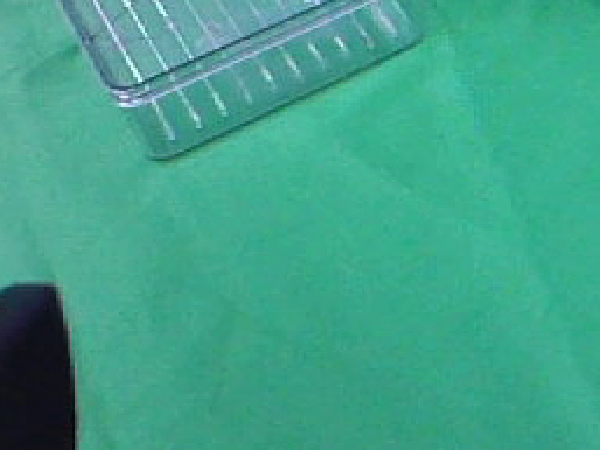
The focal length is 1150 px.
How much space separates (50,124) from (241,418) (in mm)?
150

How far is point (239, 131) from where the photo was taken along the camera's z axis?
1.488 ft

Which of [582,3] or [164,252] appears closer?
[164,252]

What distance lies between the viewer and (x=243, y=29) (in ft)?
1.58

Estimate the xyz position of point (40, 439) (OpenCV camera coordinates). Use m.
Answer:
(-0.024, 0.020, 0.118)

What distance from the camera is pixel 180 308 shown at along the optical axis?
1.361 feet

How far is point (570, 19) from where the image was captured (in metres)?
0.46

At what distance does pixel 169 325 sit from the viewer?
16.22 inches

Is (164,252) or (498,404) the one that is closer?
(498,404)

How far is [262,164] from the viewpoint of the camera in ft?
1.46

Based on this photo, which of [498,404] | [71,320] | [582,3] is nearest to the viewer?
[498,404]

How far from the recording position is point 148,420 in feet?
1.29

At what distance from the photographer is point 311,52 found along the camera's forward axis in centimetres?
44.3

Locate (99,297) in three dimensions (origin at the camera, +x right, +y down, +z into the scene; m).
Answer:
(-0.069, 0.024, 0.422)

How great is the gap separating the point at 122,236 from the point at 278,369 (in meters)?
0.08

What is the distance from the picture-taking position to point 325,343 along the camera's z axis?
401 millimetres

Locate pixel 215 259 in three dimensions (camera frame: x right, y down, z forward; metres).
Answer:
(-0.030, 0.012, 0.424)

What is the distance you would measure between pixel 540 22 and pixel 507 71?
30mm

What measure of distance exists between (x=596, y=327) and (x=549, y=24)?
0.14 metres

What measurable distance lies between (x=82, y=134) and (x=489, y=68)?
0.531 feet

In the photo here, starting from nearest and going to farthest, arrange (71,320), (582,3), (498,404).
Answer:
(498,404)
(71,320)
(582,3)

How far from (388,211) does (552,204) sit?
6.0 centimetres

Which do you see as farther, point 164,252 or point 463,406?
point 164,252
